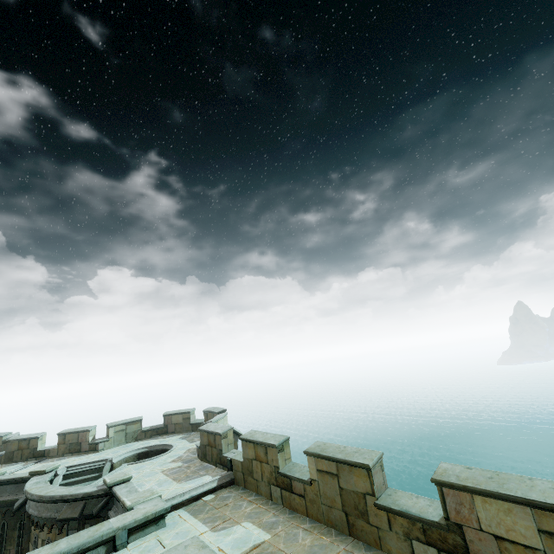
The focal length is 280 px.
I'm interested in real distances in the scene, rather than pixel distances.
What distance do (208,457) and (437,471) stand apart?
35.2 feet

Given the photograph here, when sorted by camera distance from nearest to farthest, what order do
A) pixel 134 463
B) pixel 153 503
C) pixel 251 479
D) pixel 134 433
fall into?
1. pixel 153 503
2. pixel 251 479
3. pixel 134 463
4. pixel 134 433

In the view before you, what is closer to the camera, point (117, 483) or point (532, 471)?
point (117, 483)

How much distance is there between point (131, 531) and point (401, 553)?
7.51m

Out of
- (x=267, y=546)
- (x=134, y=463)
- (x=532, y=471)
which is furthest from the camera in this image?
(x=532, y=471)

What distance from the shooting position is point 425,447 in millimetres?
76062

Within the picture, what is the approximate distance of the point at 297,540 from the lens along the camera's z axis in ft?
23.8

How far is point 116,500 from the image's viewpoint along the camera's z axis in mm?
11156

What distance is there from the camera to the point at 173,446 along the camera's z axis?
16.8 m

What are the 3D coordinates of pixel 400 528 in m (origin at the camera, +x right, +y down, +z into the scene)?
(2.75, 5.61, 6.18)

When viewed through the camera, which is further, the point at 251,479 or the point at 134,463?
the point at 134,463

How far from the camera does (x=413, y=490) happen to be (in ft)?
170

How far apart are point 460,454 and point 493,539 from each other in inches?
3424

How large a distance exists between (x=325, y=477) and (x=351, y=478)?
946 mm

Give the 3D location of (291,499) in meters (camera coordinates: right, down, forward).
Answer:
(0.45, 7.06, 8.77)

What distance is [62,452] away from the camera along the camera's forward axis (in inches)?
719

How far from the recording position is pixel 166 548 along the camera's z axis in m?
7.65

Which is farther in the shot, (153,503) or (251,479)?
(251,479)

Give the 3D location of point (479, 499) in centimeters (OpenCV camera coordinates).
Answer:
(377, 414, 514)

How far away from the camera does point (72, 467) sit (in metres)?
15.5

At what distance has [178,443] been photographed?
57.4 feet

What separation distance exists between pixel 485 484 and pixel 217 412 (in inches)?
635

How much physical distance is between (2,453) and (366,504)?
24.9 m
